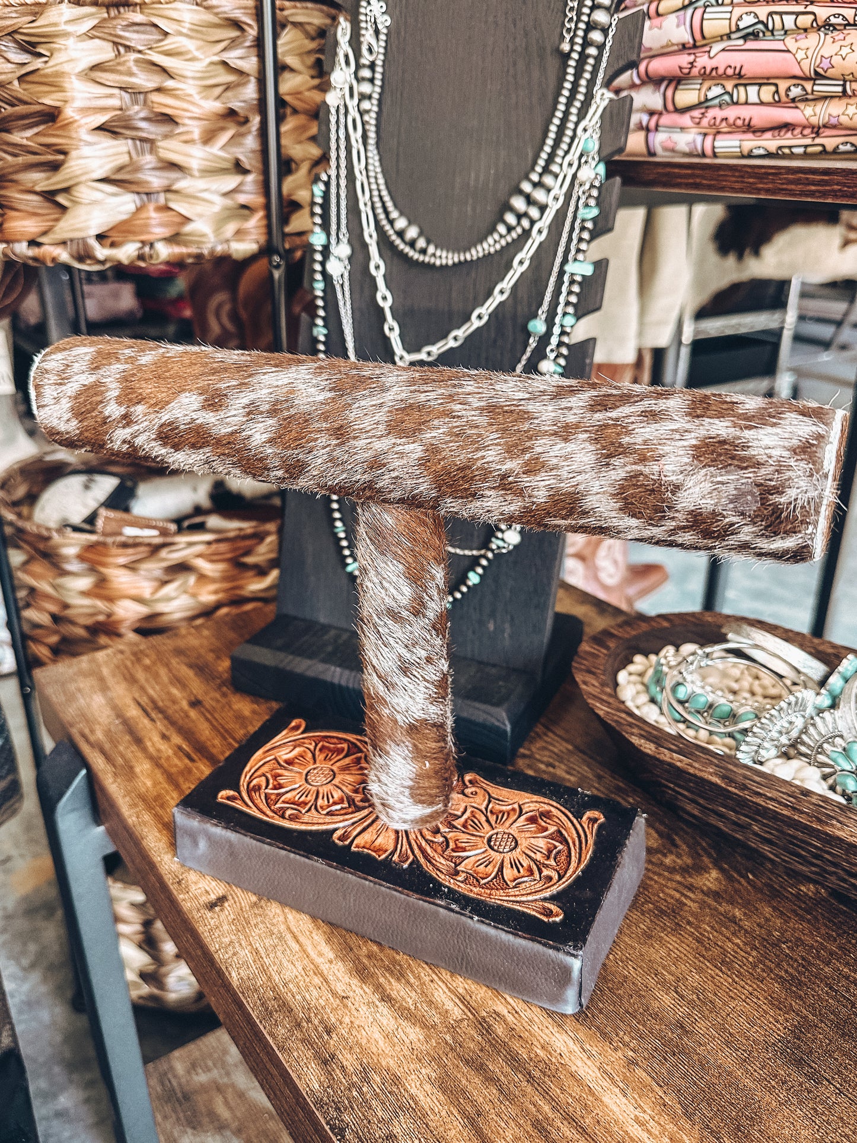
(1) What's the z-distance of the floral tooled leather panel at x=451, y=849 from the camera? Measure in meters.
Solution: roughly 0.480 meters
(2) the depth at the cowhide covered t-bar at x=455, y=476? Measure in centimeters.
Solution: roughly 40.6 centimeters
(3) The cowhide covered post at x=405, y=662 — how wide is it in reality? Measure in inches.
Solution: roughly 1.3 inches
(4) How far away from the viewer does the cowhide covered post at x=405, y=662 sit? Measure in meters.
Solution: roughly 0.472 meters
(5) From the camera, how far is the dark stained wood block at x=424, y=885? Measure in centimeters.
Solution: roughly 46.0 centimeters
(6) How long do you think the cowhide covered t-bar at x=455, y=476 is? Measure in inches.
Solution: roughly 10.8 inches
